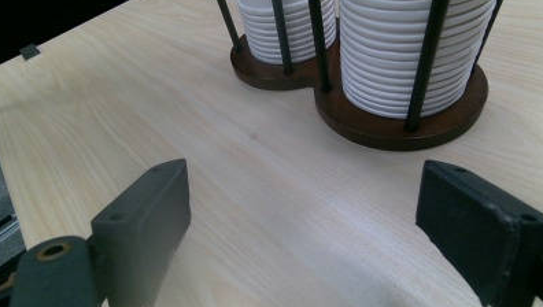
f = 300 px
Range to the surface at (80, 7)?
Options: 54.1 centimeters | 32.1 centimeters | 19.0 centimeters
54.1 centimeters
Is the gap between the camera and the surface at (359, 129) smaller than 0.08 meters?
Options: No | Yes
No
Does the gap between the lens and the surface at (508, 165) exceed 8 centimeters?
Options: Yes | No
Yes
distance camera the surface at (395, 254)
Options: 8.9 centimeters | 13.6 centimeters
13.6 centimeters
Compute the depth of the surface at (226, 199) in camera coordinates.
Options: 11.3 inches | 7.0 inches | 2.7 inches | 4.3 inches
7.0 inches
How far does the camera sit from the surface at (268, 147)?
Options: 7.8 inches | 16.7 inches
7.8 inches
